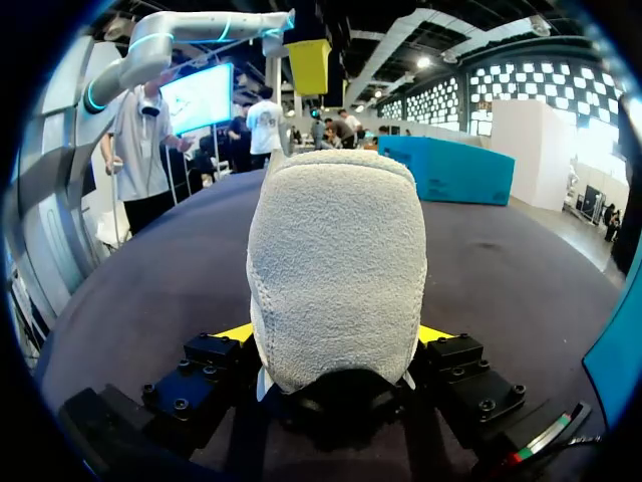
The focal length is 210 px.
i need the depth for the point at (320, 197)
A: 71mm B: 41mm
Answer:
A
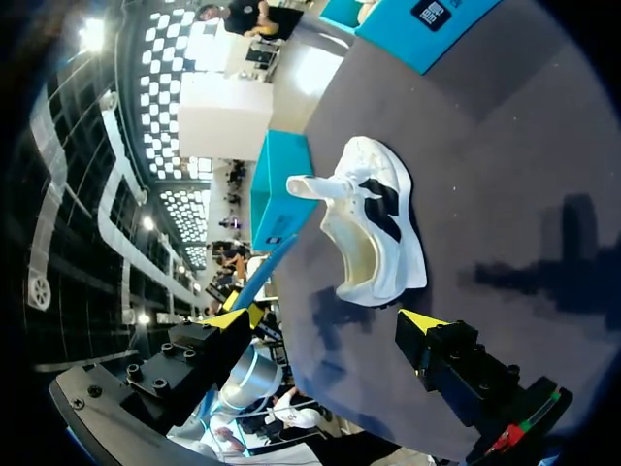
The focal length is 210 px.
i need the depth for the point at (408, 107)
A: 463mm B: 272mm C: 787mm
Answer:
B
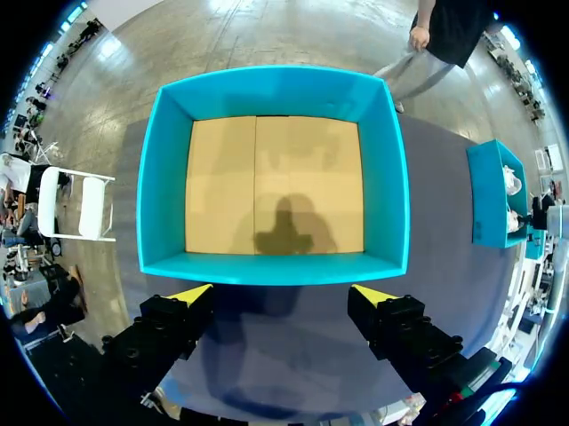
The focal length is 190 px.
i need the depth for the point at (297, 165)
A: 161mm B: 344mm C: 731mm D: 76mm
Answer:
B
